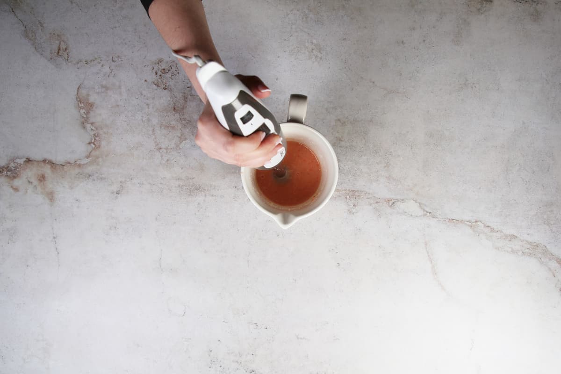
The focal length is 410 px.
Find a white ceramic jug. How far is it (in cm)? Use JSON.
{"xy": [323, 157], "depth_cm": 64.5}
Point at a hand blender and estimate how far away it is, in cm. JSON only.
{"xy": [235, 104], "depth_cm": 46.2}
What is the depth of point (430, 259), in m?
0.73
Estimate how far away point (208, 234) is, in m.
0.73
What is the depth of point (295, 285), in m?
0.73
